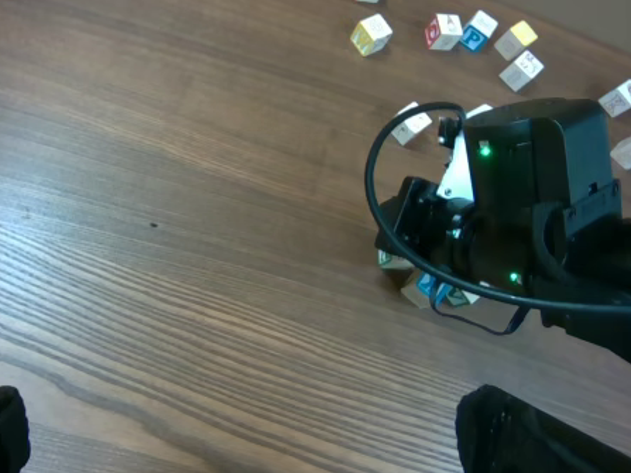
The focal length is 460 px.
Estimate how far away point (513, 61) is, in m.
0.59
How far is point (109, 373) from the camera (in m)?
0.40
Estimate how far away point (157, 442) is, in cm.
39.2
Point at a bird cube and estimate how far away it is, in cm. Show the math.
Pixel: (373, 33)
Opposite edges: (364, 20), (379, 50)
Span in the image = sqrt((379 - 364)**2 + (50 - 20)**2) = 34 px
Real span ~ 3.8 cm
Distance = focal length * real span / span in the image = 460 * 3.8 / 34 = 51.4 cm
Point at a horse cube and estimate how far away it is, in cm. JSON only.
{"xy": [524, 69], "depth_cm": 55.1}
